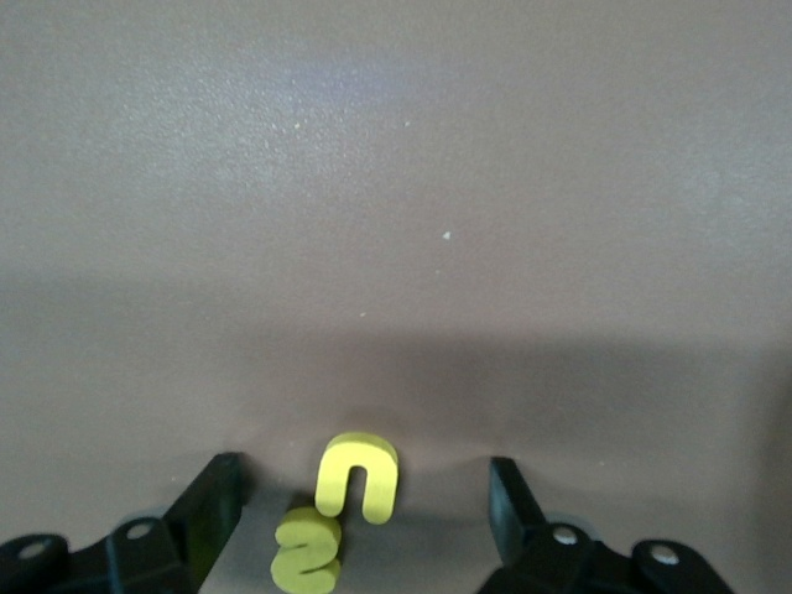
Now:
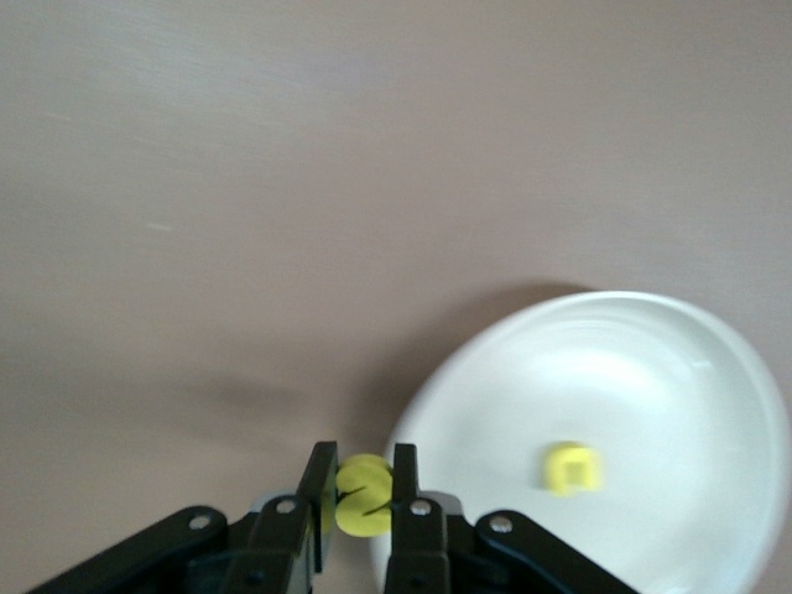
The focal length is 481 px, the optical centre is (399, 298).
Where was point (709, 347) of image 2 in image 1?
out of view
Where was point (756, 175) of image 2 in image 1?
out of view
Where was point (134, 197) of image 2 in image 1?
[406, 205]
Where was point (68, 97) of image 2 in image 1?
[303, 97]
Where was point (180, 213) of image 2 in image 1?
[469, 210]
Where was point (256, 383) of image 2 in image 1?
[616, 423]
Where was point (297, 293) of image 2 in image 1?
[650, 283]
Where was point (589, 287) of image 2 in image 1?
out of view
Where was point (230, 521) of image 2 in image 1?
on the gripper
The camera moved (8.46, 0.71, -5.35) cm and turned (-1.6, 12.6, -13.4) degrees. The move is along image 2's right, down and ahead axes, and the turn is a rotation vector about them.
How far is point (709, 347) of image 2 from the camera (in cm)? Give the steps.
Same point in image 1: out of view, so can't triangulate
Estimated depth ~ 22.1 cm
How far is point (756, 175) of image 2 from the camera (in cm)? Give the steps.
Same point in image 1: out of view, so can't triangulate
Estimated depth ~ 23.3 cm
